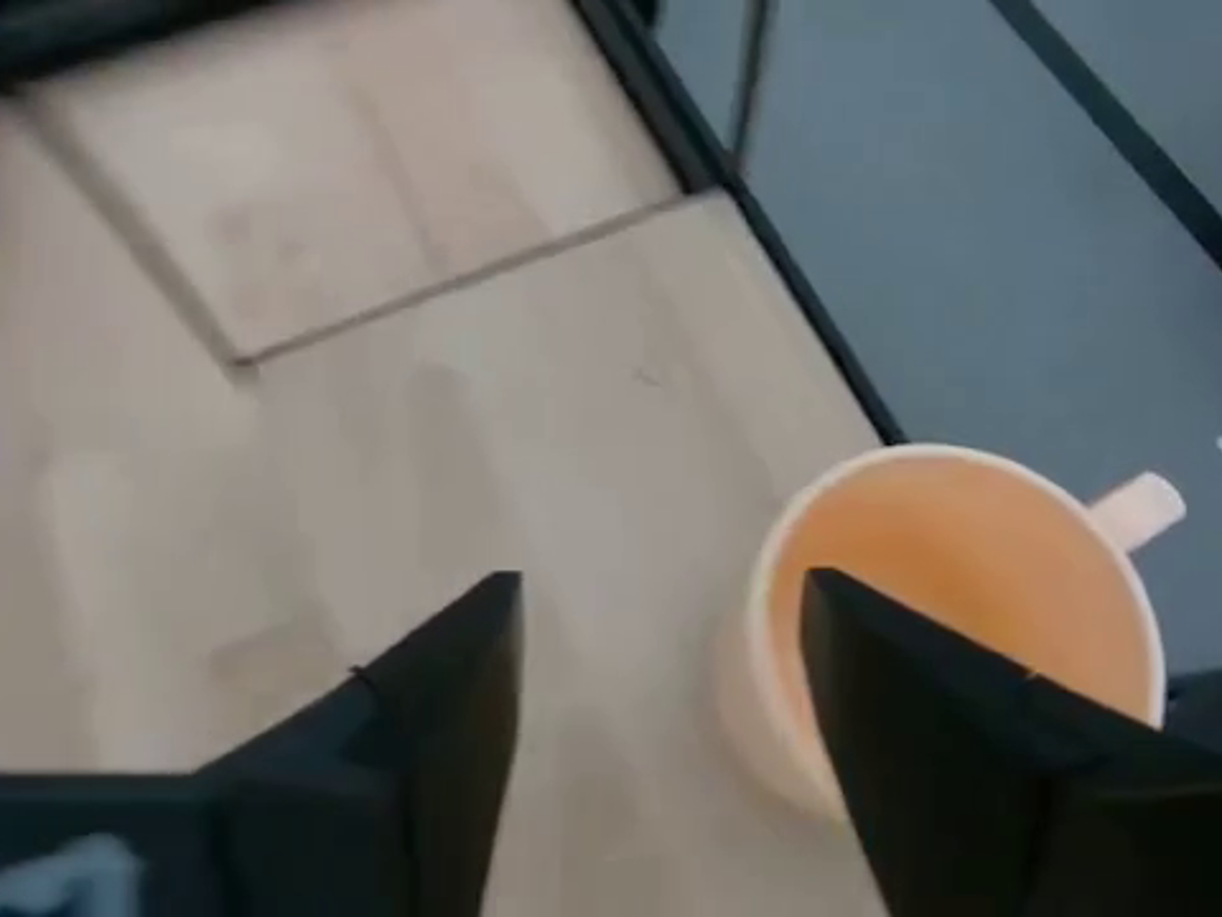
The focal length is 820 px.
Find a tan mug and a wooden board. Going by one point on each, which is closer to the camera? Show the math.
Tan mug: at (938, 520), depth ≈ 19.9 cm
Wooden board: at (355, 143), depth ≈ 39.0 cm
Compare the depths: 19.9 < 39.0
Answer: tan mug
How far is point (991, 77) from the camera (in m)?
1.506
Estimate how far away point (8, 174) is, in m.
0.387
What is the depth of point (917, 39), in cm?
154.2
